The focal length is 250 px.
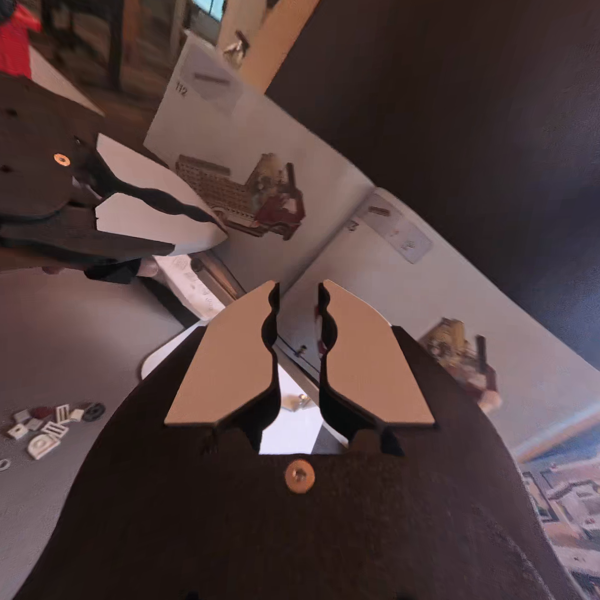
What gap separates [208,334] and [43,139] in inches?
5.00

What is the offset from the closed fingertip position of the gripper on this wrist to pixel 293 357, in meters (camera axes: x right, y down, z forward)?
(-0.005, 0.051, 0.044)

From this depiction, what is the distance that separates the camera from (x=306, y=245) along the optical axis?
18.3cm

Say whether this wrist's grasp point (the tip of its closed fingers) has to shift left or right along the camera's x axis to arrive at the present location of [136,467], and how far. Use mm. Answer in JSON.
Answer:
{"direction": "left", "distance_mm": 35}

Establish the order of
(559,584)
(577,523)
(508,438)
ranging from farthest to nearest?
(577,523), (508,438), (559,584)

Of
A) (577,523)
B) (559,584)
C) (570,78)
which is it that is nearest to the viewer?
(559,584)

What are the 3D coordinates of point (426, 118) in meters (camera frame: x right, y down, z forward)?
(0.076, -0.109, 0.152)

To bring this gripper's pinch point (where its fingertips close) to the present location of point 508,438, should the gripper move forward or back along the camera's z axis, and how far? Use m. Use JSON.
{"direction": "forward", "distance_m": 0.023}

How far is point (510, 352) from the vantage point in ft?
0.547

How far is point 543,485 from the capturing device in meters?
0.333

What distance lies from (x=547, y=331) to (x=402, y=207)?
0.123 meters

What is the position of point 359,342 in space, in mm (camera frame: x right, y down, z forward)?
(21, 15, 87)

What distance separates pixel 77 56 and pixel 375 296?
4.039m

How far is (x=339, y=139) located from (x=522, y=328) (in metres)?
0.173

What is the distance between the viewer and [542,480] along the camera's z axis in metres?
0.335

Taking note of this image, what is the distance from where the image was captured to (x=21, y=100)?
4.56 inches

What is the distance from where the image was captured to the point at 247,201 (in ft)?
0.636

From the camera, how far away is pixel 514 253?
15.6cm

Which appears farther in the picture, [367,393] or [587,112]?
[587,112]

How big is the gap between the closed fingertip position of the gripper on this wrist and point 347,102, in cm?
12.4

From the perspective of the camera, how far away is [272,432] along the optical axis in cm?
31.1

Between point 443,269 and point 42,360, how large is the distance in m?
0.363

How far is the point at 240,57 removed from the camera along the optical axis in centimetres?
177.6

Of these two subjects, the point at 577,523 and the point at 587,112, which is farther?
the point at 577,523

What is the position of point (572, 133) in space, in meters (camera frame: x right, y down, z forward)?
(0.149, -0.091, 0.138)

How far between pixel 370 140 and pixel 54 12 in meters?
4.394

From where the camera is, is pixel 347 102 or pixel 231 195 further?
pixel 231 195
